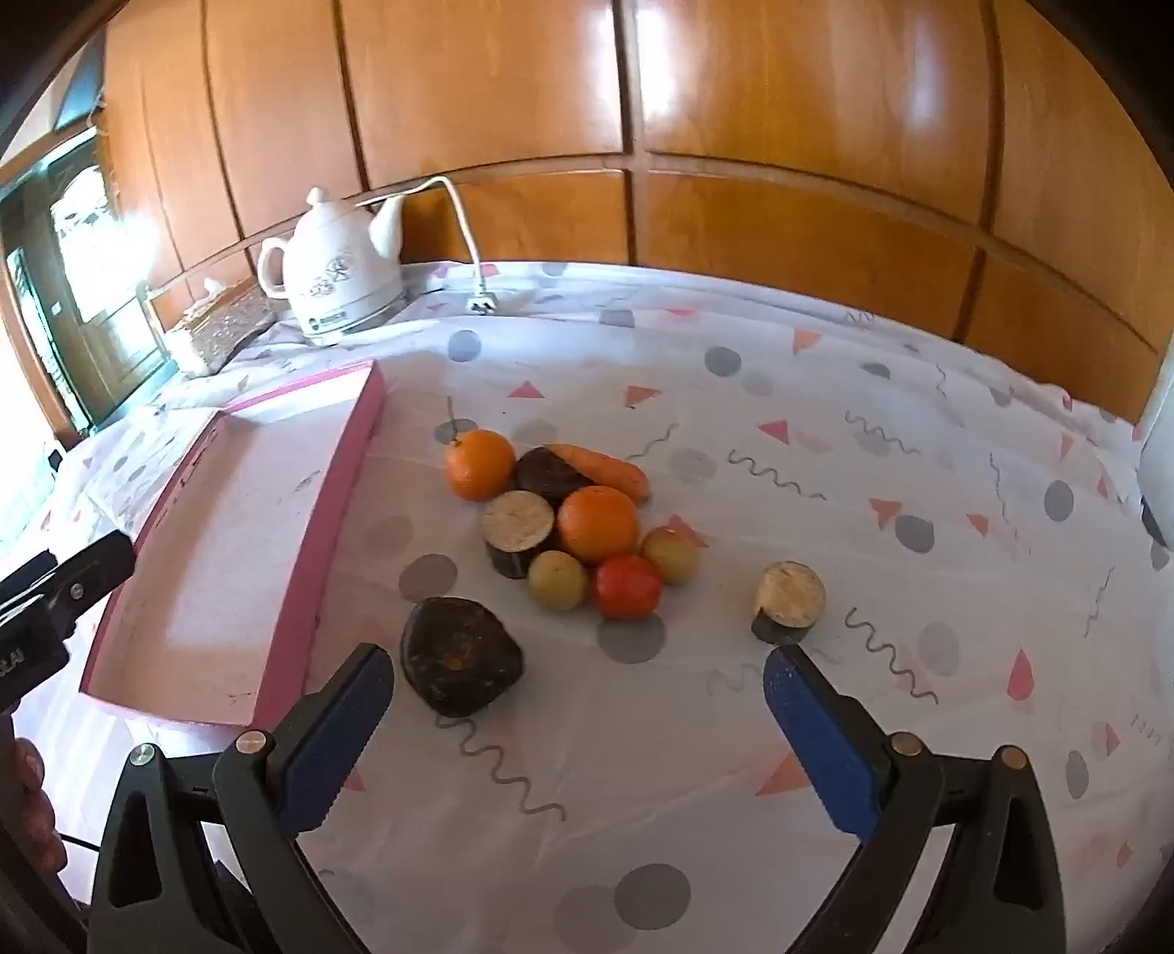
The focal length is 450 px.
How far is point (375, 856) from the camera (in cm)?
12.5
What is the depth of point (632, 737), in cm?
16.1
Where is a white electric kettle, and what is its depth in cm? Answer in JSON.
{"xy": [340, 263], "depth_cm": 40.2}
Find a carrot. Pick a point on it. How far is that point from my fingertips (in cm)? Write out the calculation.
Where the fingertips would meet: at (580, 636), depth ≈ 12.9 cm
Carrot: at (601, 468), depth ≈ 23.1 cm
Ahead = object depth - fingertip depth = 23.1 - 12.9 = 10.2 cm
Right of the fingertips ≈ 1.1 cm
Down from the fingertips ≈ -5.9 cm
Straight-line distance = √(ahead² + right² + down²) = √(10.2² + 1.1² + (-5.9)²) = 11.8 cm
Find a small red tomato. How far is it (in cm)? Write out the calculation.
Location: (625, 588)
Edge pixels: (593, 587), (661, 587)
Size in pixels = 661 - 593 = 68 px
True size ≈ 3.0 cm
Distance = focal length × true size / size in pixels = 450 × 3.0 / 68 = 19.9 cm
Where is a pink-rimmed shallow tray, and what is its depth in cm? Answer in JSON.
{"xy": [205, 637], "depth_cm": 19.2}
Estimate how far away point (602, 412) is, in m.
0.31
